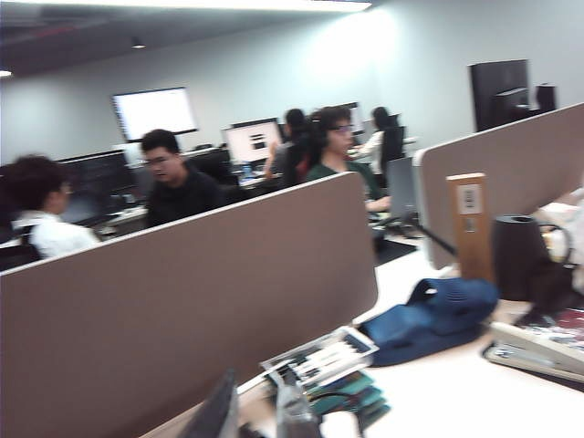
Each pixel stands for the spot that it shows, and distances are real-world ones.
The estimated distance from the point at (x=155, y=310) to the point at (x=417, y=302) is 0.506 m.
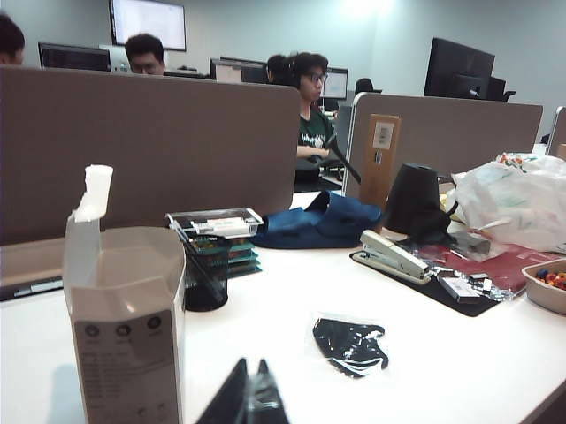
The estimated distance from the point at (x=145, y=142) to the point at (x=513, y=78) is 4.595 m.
